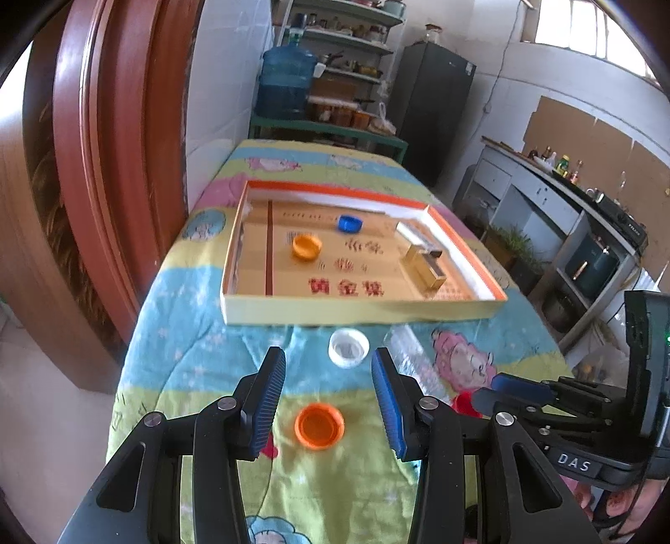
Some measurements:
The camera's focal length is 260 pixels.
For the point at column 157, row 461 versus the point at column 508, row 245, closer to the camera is the point at column 157, row 461.
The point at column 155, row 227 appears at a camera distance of 0.228 metres.
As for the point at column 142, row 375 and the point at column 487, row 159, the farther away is the point at column 487, row 159.
